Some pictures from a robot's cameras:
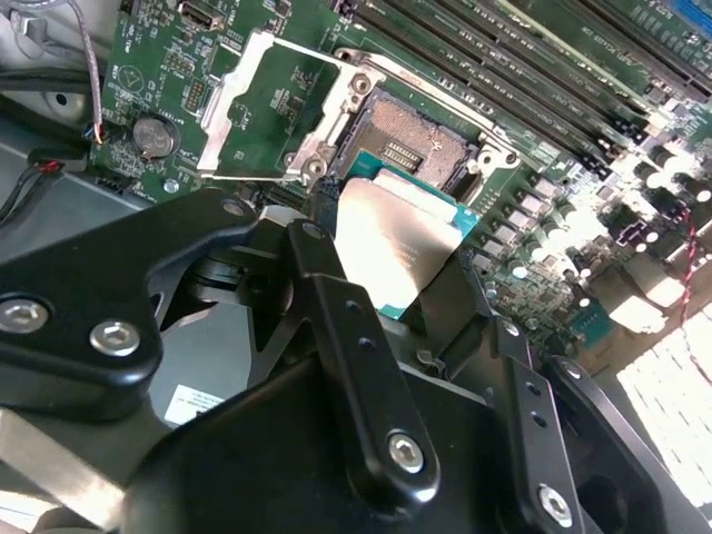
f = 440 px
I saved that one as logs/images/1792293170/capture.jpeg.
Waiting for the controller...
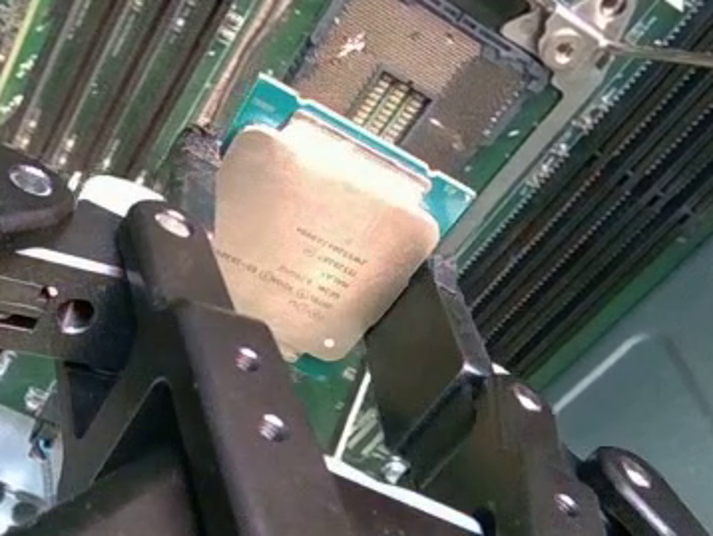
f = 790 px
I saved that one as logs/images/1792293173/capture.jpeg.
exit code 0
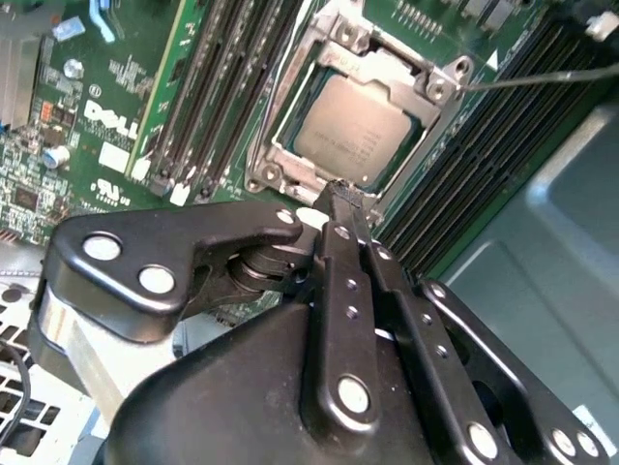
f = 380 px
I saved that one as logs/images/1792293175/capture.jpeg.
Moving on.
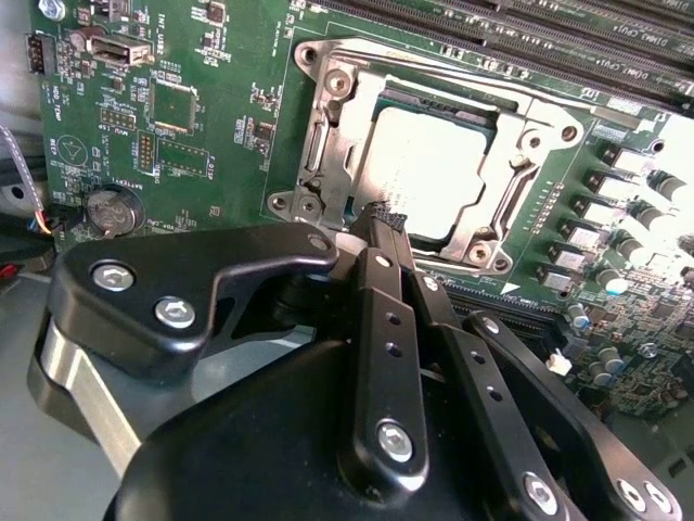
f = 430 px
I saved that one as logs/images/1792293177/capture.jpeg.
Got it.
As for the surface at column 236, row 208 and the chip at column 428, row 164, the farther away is the surface at column 236, row 208.
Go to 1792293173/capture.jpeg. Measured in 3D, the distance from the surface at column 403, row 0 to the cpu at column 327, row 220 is 6 cm.
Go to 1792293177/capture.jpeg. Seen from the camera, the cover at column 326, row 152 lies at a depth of 15 cm.
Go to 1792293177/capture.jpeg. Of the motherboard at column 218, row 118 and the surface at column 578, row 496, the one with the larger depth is the motherboard at column 218, row 118.
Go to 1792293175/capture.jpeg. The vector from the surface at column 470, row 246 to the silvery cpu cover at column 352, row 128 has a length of 10 cm.
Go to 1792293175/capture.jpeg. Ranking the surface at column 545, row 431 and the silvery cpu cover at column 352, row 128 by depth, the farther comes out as the silvery cpu cover at column 352, row 128.
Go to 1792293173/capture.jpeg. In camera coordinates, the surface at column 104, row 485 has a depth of 7 cm.
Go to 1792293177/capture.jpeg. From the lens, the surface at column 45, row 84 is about 16 cm away.
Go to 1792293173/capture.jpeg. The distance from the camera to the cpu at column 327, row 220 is 14 cm.
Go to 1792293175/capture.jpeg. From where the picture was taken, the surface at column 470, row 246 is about 21 cm away.
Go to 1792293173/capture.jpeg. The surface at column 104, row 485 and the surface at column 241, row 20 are 13 cm apart.
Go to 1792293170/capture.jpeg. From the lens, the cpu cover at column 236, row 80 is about 15 cm away.
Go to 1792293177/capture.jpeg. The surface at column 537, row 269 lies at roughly 18 cm from the camera.
